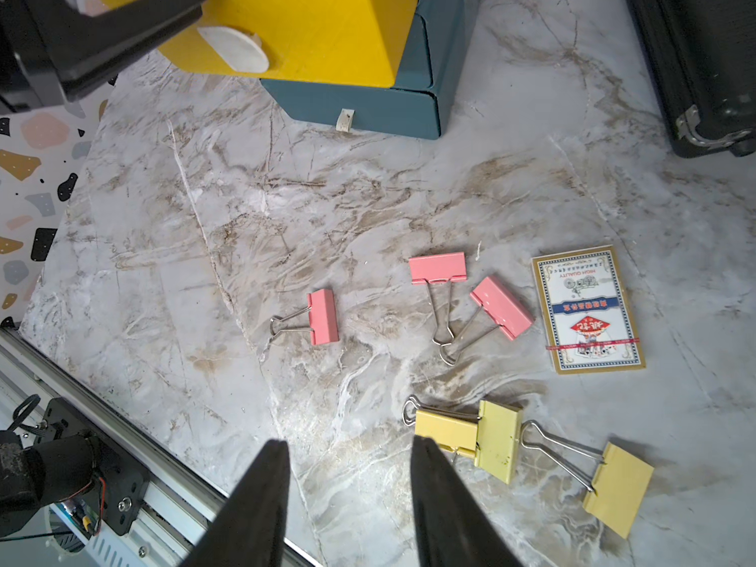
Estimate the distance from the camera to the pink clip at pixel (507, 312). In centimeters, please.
approx. 28.7 cm

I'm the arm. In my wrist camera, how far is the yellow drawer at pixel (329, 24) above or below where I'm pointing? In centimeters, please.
11.0 cm up

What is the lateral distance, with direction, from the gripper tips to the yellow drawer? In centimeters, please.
1.2 cm to the left

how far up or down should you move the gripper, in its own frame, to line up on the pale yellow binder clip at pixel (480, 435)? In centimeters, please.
16.0 cm down

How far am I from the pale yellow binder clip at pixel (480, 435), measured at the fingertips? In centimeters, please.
approx. 23.4 cm

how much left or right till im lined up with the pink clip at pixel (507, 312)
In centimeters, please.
13.0 cm to the right

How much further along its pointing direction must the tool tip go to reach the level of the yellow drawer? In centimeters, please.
approx. 12.7 cm

